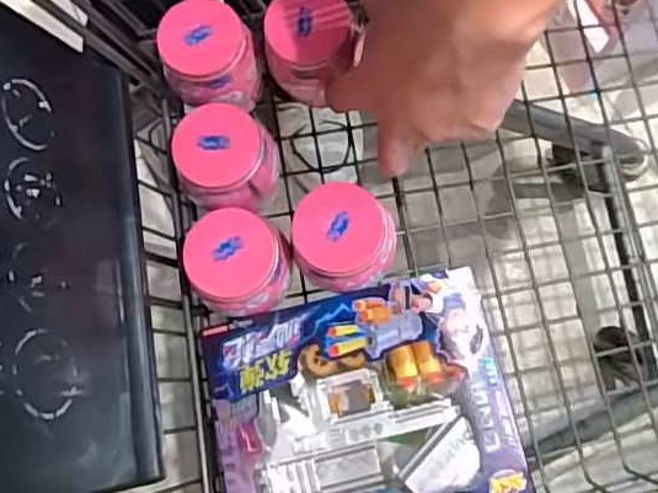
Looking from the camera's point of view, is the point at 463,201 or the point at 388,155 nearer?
the point at 388,155

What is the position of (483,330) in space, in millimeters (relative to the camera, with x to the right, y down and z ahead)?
(155, 84, 693)

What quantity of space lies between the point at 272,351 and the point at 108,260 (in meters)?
0.127

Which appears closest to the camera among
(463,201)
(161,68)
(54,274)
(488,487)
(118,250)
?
(54,274)

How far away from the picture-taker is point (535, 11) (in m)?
0.271

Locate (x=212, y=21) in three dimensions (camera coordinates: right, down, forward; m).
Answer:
(-0.075, -0.145, 0.446)

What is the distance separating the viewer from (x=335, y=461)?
16.25 inches

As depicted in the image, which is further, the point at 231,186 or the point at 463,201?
the point at 463,201

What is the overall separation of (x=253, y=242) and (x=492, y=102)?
0.524 feet

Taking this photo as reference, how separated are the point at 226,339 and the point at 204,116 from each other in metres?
0.139

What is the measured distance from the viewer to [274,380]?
42.2 centimetres

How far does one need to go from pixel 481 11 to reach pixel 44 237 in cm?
20.7

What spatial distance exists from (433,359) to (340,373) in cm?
5.8

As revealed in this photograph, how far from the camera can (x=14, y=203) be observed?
0.291 m

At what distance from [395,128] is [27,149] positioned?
18.1 centimetres

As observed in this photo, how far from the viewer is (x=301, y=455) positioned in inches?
16.36

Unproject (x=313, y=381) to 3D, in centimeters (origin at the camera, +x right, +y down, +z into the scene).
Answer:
(-1.0, 8.3, 42.6)

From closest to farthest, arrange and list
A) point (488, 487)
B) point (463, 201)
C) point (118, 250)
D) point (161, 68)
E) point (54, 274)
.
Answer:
1. point (54, 274)
2. point (118, 250)
3. point (488, 487)
4. point (161, 68)
5. point (463, 201)

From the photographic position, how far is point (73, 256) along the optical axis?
31.9 cm

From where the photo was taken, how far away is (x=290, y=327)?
1.410ft

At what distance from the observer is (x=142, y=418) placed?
1.084 ft

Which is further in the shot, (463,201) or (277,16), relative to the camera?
(463,201)

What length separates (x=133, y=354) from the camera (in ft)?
1.107
